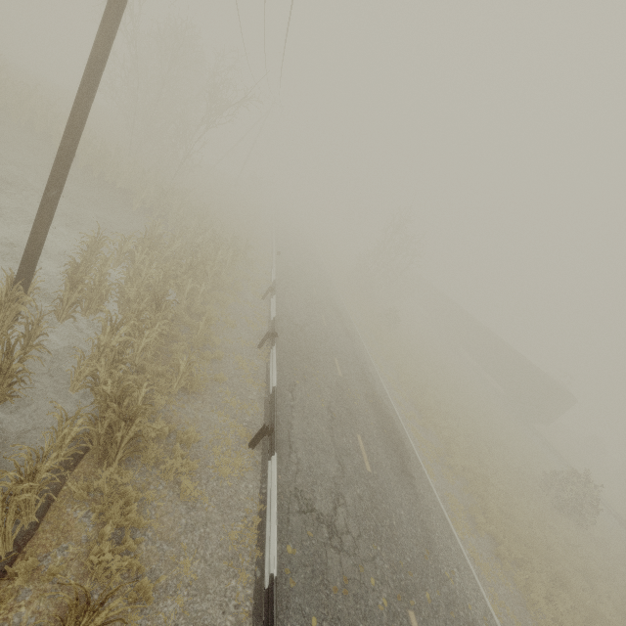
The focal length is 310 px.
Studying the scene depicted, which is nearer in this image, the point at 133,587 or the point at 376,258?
the point at 133,587

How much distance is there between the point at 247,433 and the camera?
8.63 meters

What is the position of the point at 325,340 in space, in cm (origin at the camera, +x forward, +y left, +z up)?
(1725, -67, -154)

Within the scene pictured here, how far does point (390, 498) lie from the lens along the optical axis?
982 cm

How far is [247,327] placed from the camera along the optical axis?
13.8m

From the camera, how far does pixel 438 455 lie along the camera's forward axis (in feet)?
48.9

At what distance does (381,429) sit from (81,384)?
1062 centimetres

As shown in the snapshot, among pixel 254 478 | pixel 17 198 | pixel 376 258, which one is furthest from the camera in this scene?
pixel 376 258

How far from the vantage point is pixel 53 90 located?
82.6 ft

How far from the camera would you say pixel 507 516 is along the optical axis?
46.7 feet

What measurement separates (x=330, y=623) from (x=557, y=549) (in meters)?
14.4

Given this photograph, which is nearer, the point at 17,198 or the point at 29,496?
the point at 29,496

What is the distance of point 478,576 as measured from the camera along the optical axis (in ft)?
32.0

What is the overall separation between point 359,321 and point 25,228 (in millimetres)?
21243

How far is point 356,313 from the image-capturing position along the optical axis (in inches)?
1107

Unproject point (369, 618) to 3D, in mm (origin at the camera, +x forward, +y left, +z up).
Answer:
(6375, -1146, -6226)

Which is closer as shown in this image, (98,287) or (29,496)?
(29,496)

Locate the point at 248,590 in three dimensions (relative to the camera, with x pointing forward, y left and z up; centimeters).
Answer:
(571, 117, -506)

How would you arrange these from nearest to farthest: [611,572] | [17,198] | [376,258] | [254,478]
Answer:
[254,478]
[17,198]
[611,572]
[376,258]
